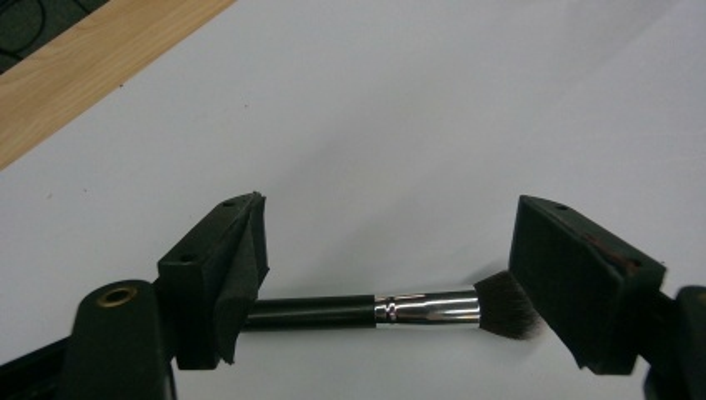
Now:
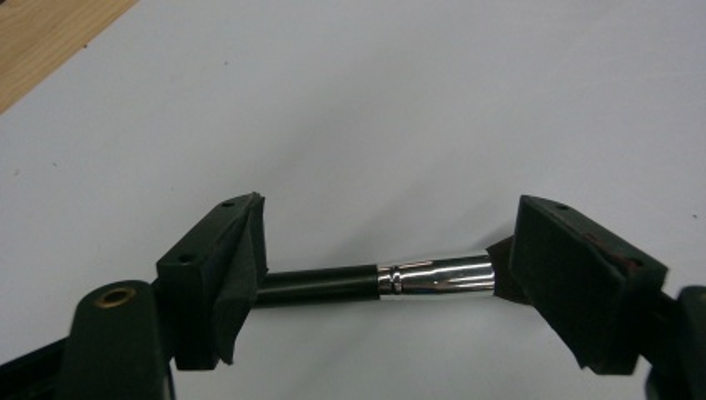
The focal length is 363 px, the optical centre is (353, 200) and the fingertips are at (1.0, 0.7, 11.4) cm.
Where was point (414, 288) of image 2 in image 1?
[408, 318]
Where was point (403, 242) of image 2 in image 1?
[399, 275]
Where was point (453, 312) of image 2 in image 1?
[442, 343]
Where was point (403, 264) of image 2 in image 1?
[398, 295]
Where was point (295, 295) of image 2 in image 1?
[295, 321]
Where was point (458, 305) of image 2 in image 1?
[447, 337]
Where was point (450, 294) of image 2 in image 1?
[440, 324]
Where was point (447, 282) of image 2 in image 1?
[437, 314]
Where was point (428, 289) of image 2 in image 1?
[421, 319]
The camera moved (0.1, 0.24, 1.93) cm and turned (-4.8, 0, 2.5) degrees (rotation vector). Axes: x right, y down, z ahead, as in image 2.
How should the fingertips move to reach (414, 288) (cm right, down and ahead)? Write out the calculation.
Match in image 1: (408, 318)
Lens distortion: small
With the camera's turn undone = (408, 318) rotated by (4.8, 0, -2.5) degrees = (411, 283)
Shift in y = 283 − 288 = -5 px, too small to triangulate
Estimated depth ≈ 16.3 cm
Right of the camera = (x − centre x) × depth / focal length = (414 − 353) × 16.3 / 363 = 2.7 cm
Down from the camera = (y − centre y) × depth / focal length = (288 − 200) × 16.3 / 363 = 4.0 cm
Offset = (right, down, depth) − fingertips = (2.7, 4.0, 16.3) − (1.0, 0.7, 11.4) = (1.7, 3.3, 4.9) cm
Between the fingers? no
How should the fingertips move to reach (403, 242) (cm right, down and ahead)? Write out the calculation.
Match in image 1: (399, 275)
Lens distortion: small
With the camera's turn undone = (399, 275) rotated by (4.8, 0, -2.5) degrees = (401, 242)
Shift in x = 401 − 403 = -2 px, too small to triangulate
Estimated depth ≈ 18.2 cm
Right of the camera = (x − centre x) × depth / focal length = (403 − 353) × 18.2 / 363 = 2.5 cm
Down from the camera = (y − centre y) × depth / focal length = (242 − 200) × 18.2 / 363 = 2.1 cm
Offset = (right, down, depth) − fingertips = (2.5, 2.1, 18.2) − (1.0, 0.7, 11.4) = (1.5, 1.4, 6.8) cm
Between the fingers? no
